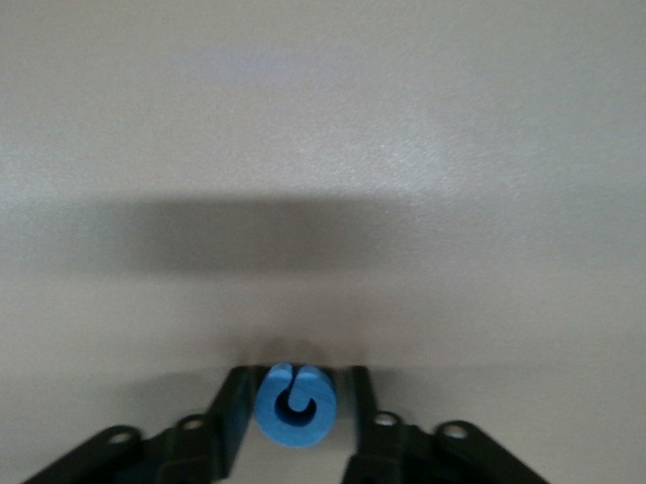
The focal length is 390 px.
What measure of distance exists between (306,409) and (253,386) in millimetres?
22

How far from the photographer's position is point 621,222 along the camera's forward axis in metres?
0.14

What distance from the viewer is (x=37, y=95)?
0.14 m

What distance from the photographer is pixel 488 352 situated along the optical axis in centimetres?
14.8

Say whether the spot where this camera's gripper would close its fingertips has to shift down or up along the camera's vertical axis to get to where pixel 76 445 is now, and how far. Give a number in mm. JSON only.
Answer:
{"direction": "down", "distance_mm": 20}

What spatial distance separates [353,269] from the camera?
5.70 inches

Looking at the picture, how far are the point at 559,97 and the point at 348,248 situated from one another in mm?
92

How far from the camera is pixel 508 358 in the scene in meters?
0.15

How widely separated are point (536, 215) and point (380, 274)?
0.06 m

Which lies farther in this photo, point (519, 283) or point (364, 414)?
point (519, 283)

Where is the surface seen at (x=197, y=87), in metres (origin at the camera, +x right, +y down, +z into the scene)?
(-0.046, -0.056, 0.138)

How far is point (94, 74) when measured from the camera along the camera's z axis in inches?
5.43

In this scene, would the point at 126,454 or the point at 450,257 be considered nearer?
the point at 126,454

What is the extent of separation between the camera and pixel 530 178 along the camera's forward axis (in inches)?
5.54

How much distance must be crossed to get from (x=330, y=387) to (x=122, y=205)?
101 millimetres

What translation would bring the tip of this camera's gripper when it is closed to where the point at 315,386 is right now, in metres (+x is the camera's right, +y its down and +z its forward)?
(0.007, -0.008, -0.023)

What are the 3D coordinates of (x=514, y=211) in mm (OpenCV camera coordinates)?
(69, -12, 142)

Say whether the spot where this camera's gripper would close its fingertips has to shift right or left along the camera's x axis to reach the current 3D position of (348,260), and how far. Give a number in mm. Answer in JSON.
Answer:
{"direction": "right", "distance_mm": 19}

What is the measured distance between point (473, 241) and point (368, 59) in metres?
0.07

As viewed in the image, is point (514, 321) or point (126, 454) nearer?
point (126, 454)

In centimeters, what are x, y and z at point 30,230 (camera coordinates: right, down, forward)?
(-11.0, -0.5, 14.4)

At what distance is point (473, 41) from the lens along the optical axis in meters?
0.14

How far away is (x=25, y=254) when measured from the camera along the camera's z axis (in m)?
0.14

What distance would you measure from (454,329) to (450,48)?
101mm

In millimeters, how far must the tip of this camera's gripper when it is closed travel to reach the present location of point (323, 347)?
28
